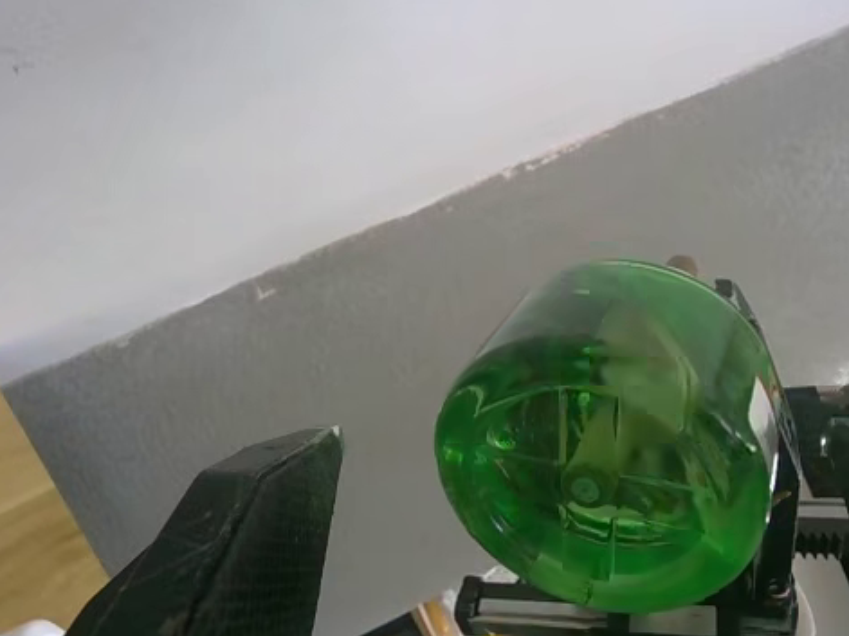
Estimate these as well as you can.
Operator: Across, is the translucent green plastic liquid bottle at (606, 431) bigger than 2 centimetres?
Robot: yep
